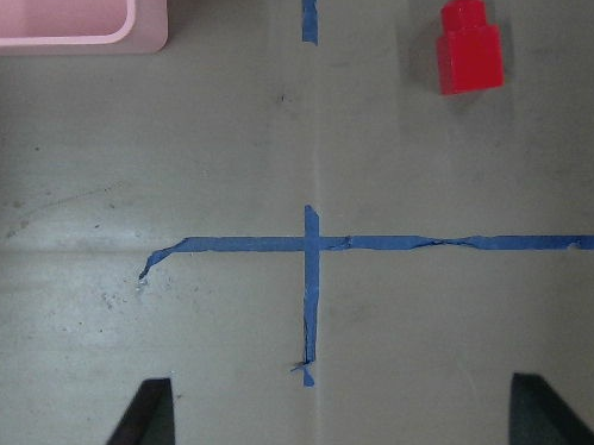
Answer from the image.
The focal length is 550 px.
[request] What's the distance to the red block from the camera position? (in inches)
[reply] Approximately 12.9 inches.
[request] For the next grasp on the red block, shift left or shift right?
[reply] Easy: right.
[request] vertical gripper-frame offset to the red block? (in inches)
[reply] Roughly 4.8 inches up.
